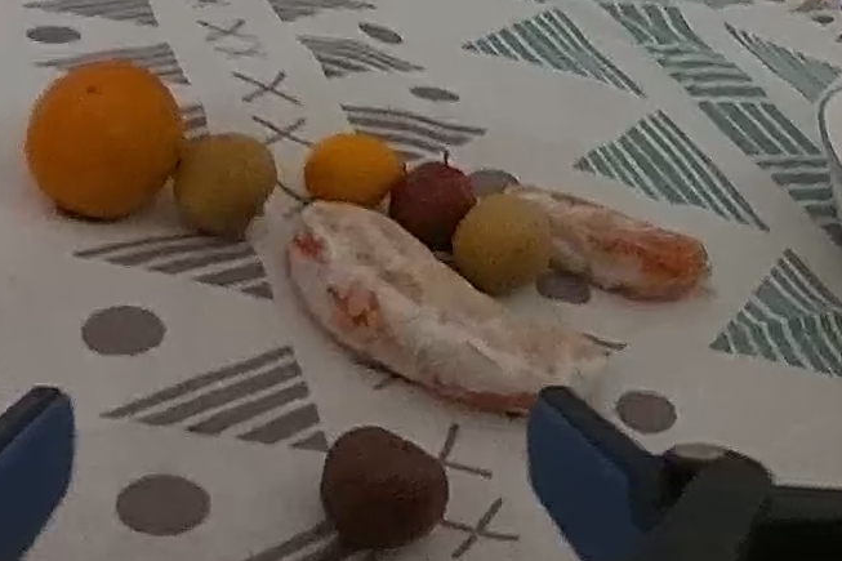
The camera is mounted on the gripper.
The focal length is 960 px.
[INFO] the small dark brown fruit located at column 383, row 488 z distance from camera (centimetres): 18
